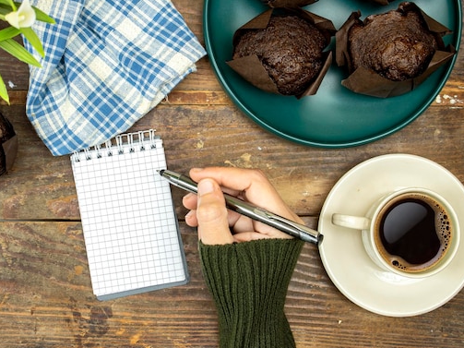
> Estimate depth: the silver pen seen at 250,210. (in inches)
23.6 inches
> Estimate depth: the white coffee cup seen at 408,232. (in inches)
25.2 inches
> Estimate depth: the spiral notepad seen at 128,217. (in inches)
25.9 inches
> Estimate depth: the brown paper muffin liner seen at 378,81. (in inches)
23.6 inches
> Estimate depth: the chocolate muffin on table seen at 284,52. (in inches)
23.7 inches
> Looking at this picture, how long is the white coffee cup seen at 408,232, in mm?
99 millimetres
